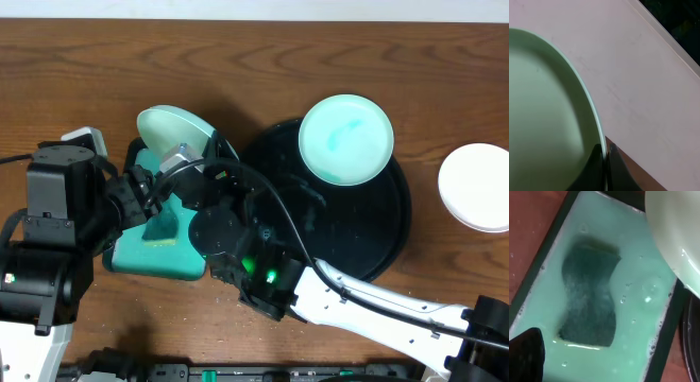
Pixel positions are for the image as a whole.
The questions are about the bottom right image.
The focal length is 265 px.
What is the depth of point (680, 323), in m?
0.364
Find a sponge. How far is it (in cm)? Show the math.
Pixel: (585, 294)
Opposite edges: (585, 345), (593, 238)
Apparent size = √((593 - 585)² + (345 - 238)²) = 107 px
Actual size ≈ 13.4 cm
Distance from the camera = focal length · actual size / apparent size = 265 · 13.4 / 107 = 33.2 cm
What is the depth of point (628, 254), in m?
0.359
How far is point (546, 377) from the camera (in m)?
0.299
